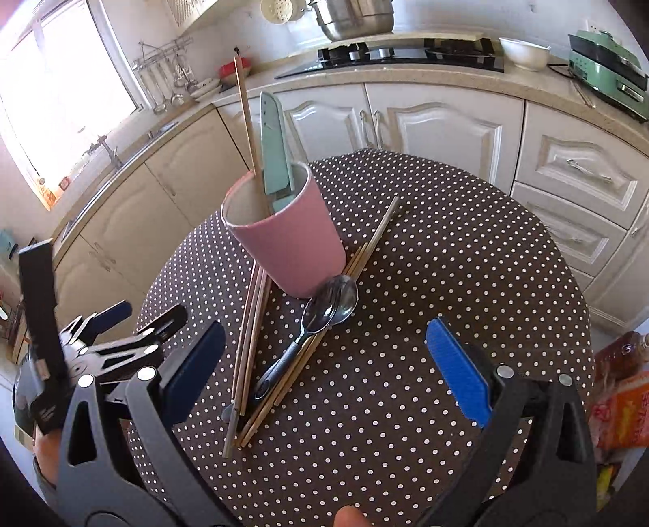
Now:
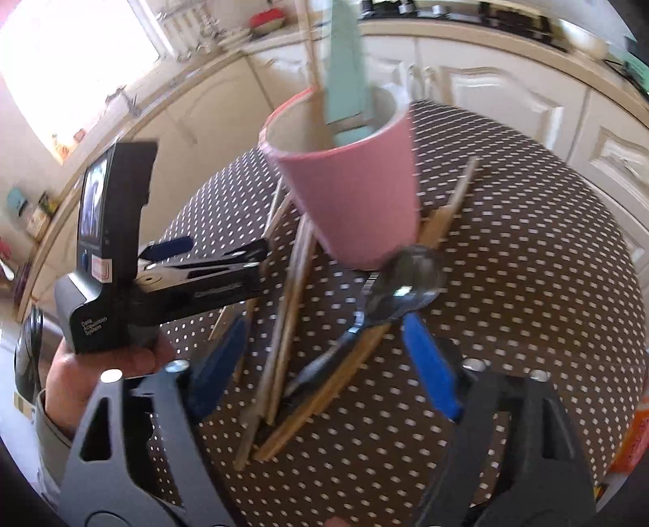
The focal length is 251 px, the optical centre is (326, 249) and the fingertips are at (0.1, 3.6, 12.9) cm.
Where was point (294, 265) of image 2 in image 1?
[255, 299]
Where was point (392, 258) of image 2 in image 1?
[323, 287]
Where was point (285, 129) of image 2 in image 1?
[236, 205]
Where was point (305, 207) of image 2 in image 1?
[256, 259]
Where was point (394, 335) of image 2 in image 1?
[327, 343]
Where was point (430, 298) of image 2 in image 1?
[347, 314]
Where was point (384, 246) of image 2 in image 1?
[316, 280]
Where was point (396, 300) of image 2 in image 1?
[324, 318]
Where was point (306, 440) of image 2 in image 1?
[271, 426]
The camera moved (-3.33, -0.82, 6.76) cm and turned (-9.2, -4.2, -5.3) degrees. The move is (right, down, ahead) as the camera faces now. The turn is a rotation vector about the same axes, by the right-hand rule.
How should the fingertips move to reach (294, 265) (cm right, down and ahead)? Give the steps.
Match in image 1: (255, 299)
Lens distortion: too large to triangulate
Depth by eye ≈ 20.6 cm
Right of the camera = (x − centre x) × depth / focal length = (294 − 326) × 20.6 / 251 = -2.6 cm
Down from the camera = (y − centre y) × depth / focal length = (265 − 249) × 20.6 / 251 = 1.3 cm
Offset = (right, down, depth) − fingertips = (-2.6, 1.3, 20.6) − (0.1, 3.6, 12.9) = (-2.7, -2.3, 7.7) cm
If I closed now, would that point be between the fingertips? no
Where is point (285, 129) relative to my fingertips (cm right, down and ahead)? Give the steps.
Match in image 1: (236, 205)
Lens distortion: too large to triangulate
Depth by eye ≈ 14.0 cm
Right of the camera ≈ -2.5 cm
Down from the camera ≈ -7.4 cm
Offset = (right, down, depth) − fingertips = (-2.5, -7.4, 14.0) − (0.1, 3.6, 12.9) = (-2.6, -11.0, 1.1) cm
If I closed now, would that point be between the fingertips? no
